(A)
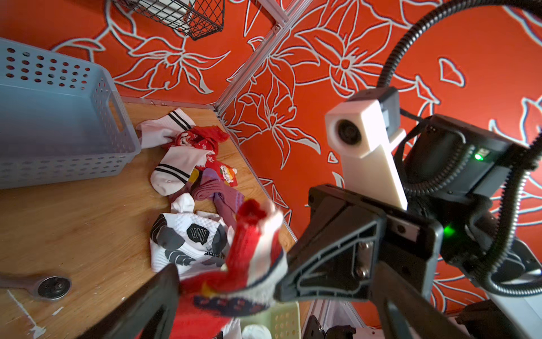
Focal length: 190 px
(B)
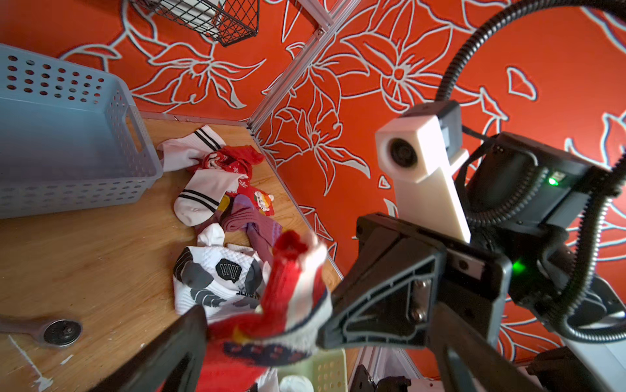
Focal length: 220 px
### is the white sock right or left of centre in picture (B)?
left

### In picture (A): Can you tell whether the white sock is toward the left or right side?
left

